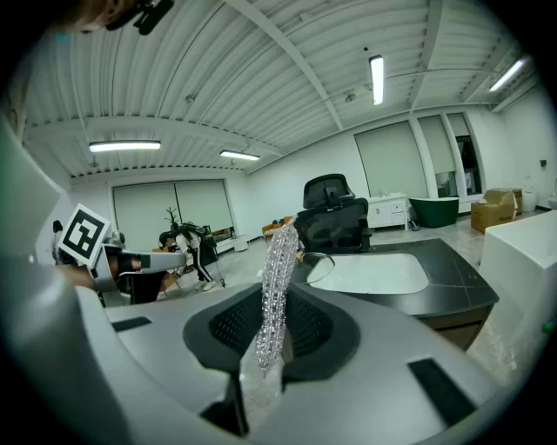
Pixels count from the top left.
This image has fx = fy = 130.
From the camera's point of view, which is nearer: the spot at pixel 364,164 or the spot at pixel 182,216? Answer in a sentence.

Of the spot at pixel 364,164 and the spot at pixel 182,216, the one in front from the camera's view is the spot at pixel 364,164.

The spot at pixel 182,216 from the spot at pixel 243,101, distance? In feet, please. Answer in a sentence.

Measured point to point, the spot at pixel 182,216 and the spot at pixel 243,101 are 11.1 ft apart.

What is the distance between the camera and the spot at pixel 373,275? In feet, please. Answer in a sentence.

The distance between the lens and the spot at pixel 373,275 is 1.3 ft.

